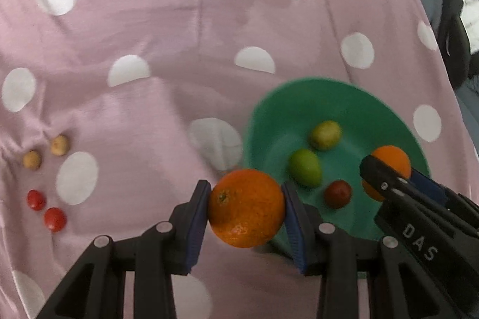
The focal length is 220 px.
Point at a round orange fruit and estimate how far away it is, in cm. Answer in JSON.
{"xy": [246, 204], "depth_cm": 9.5}
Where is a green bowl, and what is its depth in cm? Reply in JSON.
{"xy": [282, 123], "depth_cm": 24.9}
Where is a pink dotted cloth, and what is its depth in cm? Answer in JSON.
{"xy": [138, 34], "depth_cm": 26.4}
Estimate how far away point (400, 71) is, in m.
0.325
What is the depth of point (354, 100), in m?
0.241
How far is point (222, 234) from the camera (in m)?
0.096
